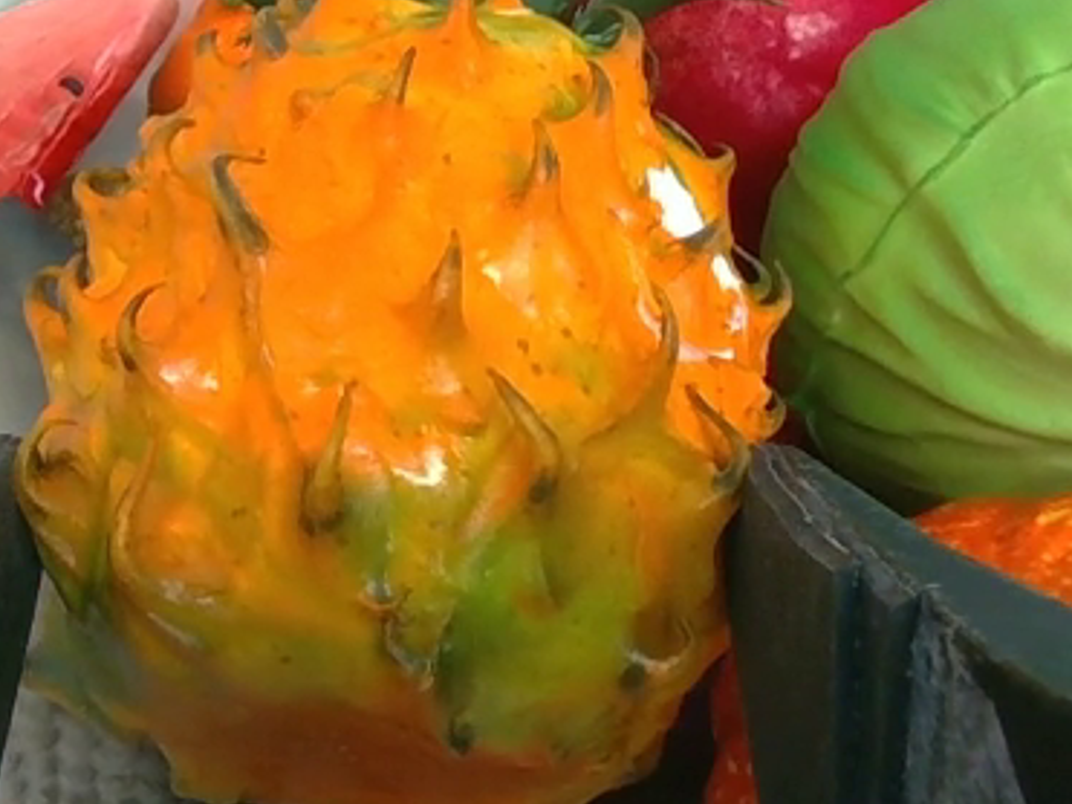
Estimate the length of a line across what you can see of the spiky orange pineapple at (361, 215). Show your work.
Physical size ≈ 7.3 cm
Edges: (83, 208), (724, 226)
Apparent size = √((724 − 83)² + (226 − 208)²) = 641 px
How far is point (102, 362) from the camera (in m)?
0.132
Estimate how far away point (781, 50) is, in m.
0.221
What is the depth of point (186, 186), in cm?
13.7
